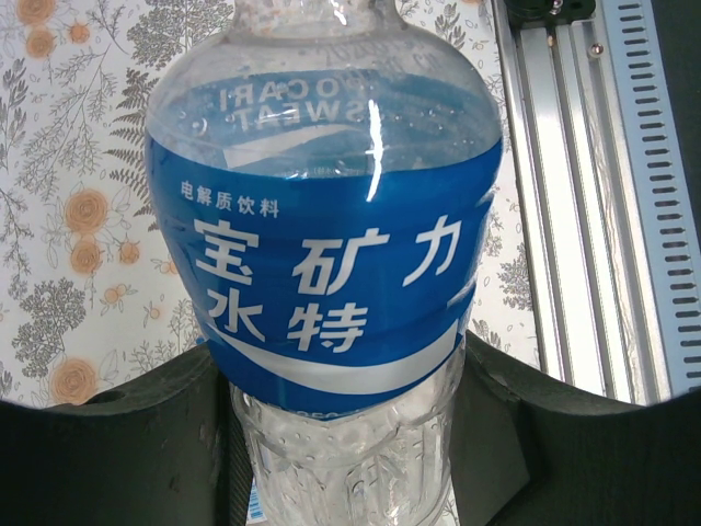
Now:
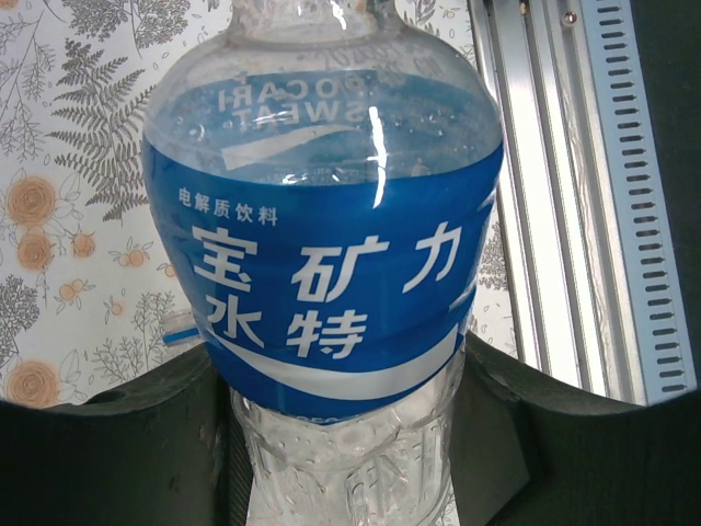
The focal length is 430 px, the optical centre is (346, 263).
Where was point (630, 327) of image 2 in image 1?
[658, 347]
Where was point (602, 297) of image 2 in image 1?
[630, 321]
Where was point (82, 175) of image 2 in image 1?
[132, 189]
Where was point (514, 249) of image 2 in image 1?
[539, 269]
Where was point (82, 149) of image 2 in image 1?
[134, 165]
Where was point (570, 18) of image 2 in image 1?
[596, 49]
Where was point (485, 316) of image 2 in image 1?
[509, 335]
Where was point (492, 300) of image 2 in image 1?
[516, 320]
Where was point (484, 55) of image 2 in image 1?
[512, 83]
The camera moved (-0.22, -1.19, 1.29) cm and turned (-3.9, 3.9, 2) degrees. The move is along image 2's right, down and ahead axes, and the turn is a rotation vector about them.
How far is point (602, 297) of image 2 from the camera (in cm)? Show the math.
In image 1: (630, 321)
Lens distortion: small
Without the rotation = (630, 321) rotated by (3.9, -3.9, -2) degrees = (589, 281)
Shift in y = 281 - 297 = -16 px
Pixels from centre = 281 - 263 = 18 px
Depth = (focal length × move down - pixels from centre × move ahead) / shift = (430 × (-1.19) - 18 × 1.29) / (-16) = (-511.7 - 23.22) / (-16) = -534.92 / (-16) = 33.4 cm
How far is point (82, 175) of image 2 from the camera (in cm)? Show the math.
In image 1: (132, 189)
Lens distortion: small
Without the rotation = (132, 189) rotated by (3.9, -3.9, -2) degrees = (88, 164)
Shift in y = 164 - 175 = -11 px
Pixels from centre = 164 - 263 = -99 px
Depth = (focal length × move down - pixels from centre × move ahead) / shift = (430 × (-1.19) - (-99) × 1.29) / (-11) = (-511.7 - (-127.71)) / (-11) = -383.99 / (-11) = 34.9 cm
